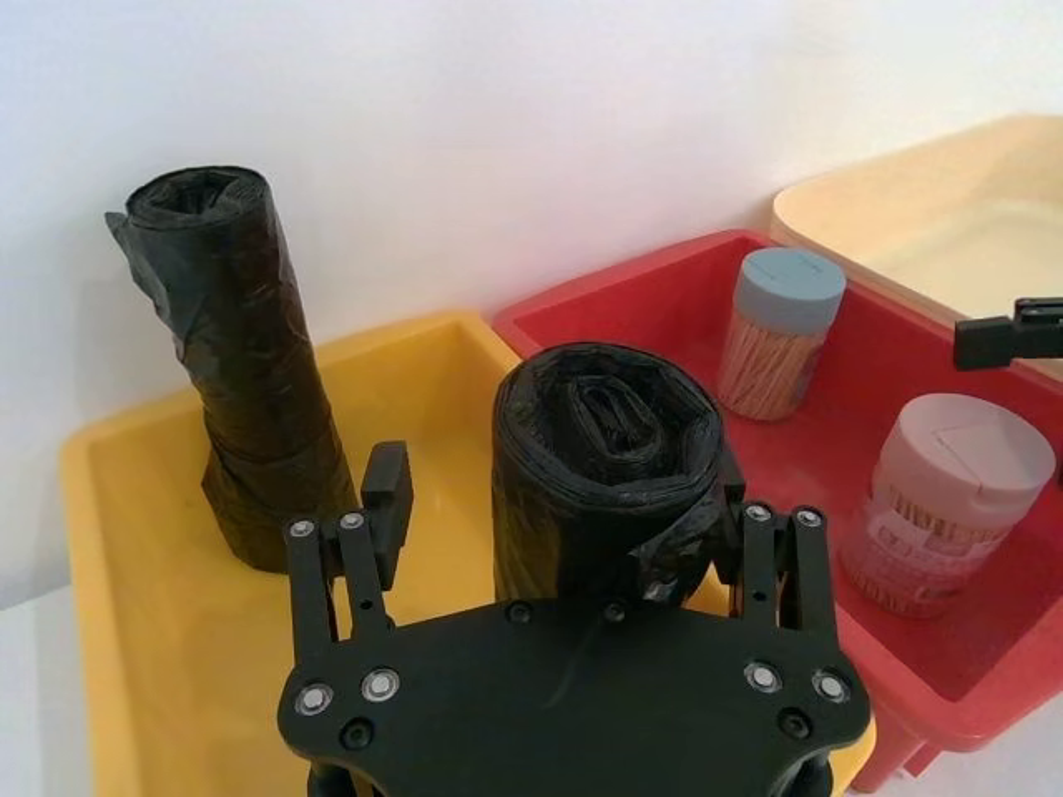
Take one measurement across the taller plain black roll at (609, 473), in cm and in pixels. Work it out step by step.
Real size: about 4.5 cm
Opposite edges: (494, 470), (716, 476)
Size in pixels = sqrt((716 - 494)^2 + (476 - 470)^2) = 222 px
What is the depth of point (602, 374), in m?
0.145
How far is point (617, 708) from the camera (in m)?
0.101
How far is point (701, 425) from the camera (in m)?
0.135
